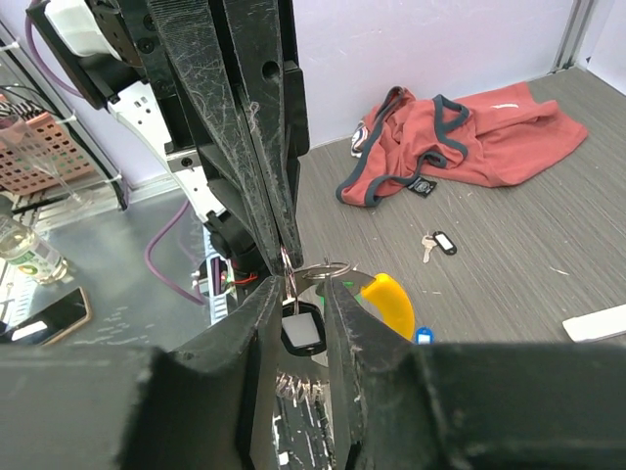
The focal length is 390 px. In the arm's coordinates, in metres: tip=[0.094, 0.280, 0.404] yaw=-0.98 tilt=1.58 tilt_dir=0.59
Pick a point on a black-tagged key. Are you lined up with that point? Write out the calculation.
Black-tagged key: at (309, 322)
Spot straight below the gripper: (309, 307)
Offset right in the picture ≈ -0.001 m
Offset up in the picture ≈ -0.005 m
Picture right, in the arm's axes = (cos(yaw), sin(yaw)) = (cos(-0.98), sin(-0.98)) = (0.557, -0.830)
Picture up, in the arm's axes = (-sin(yaw), cos(yaw)) = (0.830, 0.557)
Move = offset right × picture right + offset up × picture up = -0.001 × (0.557, -0.830) + (-0.005) × (0.830, 0.557) = (-0.005, -0.002) m
New position = tip + move = (0.094, 0.280) + (-0.005, -0.002) = (0.089, 0.278) m
Length of the move = √((-0.005)² + (-0.002)²) = 0.005 m
Lined up (within 0.02 m)? 0.005 < 0.02, so yes
